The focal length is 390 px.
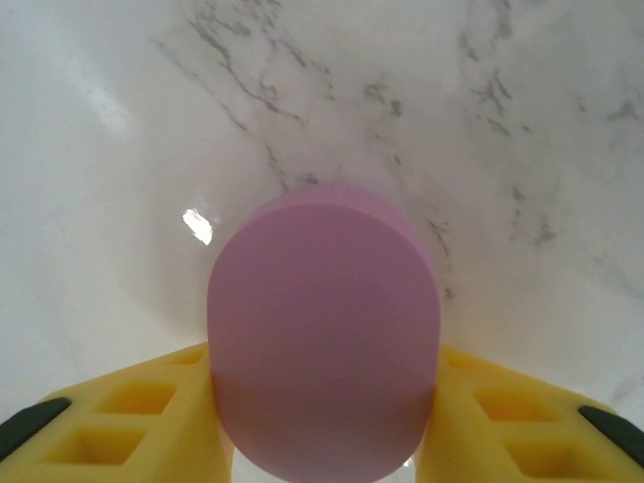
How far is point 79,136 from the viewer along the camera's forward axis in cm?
8.4

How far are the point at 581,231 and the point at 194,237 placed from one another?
0.272 feet

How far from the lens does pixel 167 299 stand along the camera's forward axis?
95 millimetres

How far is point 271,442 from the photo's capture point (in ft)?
0.24

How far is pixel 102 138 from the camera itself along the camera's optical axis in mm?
83

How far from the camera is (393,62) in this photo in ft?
0.24

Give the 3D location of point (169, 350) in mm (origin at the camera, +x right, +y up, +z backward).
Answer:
(-39, -28, -100)

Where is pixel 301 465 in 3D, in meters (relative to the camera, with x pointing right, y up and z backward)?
(-0.003, -0.042, -0.073)

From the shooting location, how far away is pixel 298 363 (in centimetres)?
6.7

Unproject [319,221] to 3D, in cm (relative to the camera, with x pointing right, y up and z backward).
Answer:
(0.0, 0.3, -6.2)

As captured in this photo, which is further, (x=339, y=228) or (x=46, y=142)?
(x=46, y=142)

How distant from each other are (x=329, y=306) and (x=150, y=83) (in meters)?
0.06

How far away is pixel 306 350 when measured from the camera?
2.62 inches

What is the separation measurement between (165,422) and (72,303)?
0.192 ft

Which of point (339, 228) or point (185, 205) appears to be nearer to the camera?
point (339, 228)

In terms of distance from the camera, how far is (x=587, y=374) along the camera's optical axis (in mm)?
91

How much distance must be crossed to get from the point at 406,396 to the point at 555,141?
0.06 metres

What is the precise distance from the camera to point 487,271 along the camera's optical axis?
0.279 ft

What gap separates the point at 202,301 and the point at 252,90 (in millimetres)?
50

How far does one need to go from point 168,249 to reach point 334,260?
0.05 metres
